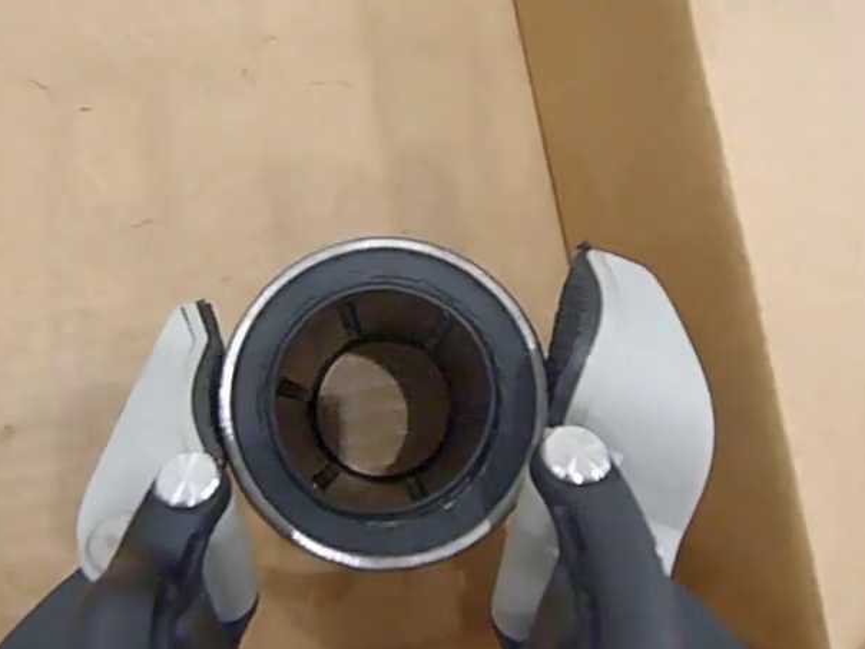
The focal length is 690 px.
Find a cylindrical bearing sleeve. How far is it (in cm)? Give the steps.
Position in the image: (380, 523)
Edge pixels: (320, 557), (439, 248)
Size in the image = √((439 - 320)² + (557 - 248)²) = 331 px
True size ≈ 5.0 cm
Depth = focal length × true size / size in the image = 690 × 5.0 / 331 = 10.4 cm
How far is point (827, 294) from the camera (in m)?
0.125
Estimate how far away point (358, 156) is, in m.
0.180
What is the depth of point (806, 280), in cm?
12.3
